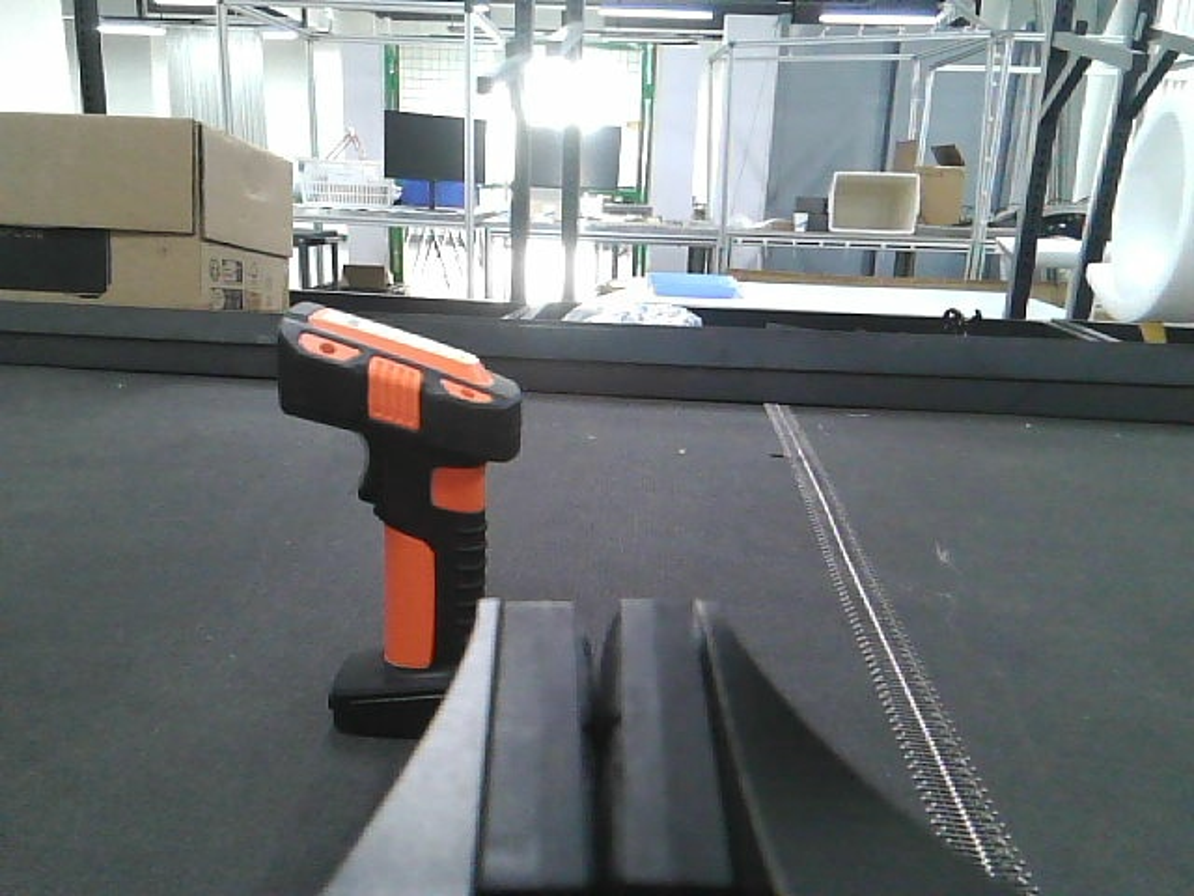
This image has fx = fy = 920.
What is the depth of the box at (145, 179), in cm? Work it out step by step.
Real size ≈ 13.2 cm
Opposite edges: (139, 232), (153, 117)
Size in the image = √((153 − 139)² + (232 − 117)²) = 116 px
Distance = focal length × real size ÷ size in the image = 920 × 13.2 ÷ 116 = 104.7 cm
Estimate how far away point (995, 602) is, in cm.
56.7
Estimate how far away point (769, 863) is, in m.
0.071
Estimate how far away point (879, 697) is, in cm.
46.0
